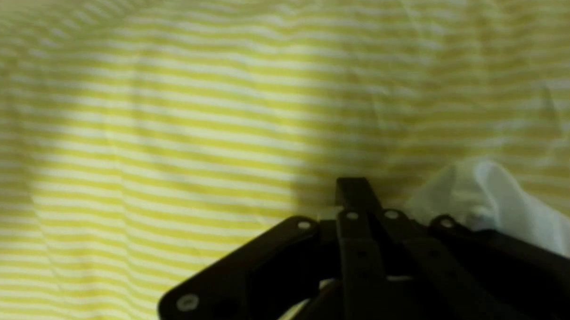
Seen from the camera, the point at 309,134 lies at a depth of 15.7 cm.
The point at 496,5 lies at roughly 15.6 cm from the camera.
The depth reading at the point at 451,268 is 9.1 cm.
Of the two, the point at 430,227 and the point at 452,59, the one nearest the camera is the point at 430,227.
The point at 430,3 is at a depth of 15.9 cm.
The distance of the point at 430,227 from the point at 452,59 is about 8.0 cm.
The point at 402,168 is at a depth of 15.3 cm.
